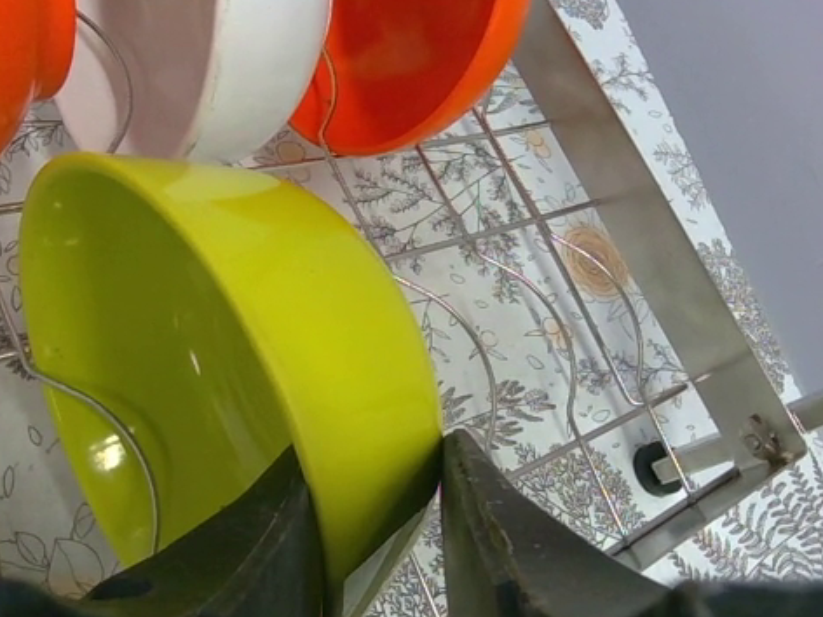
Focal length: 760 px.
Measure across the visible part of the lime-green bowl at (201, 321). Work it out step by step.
True size ≈ 8.2 cm
Opposite edges: (105, 155), (369, 554)
Size in the image = √((369 − 105)² + (554 − 155)²) = 478 px
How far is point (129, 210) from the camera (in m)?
0.160
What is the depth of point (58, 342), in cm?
18.1
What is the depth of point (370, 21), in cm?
27.8
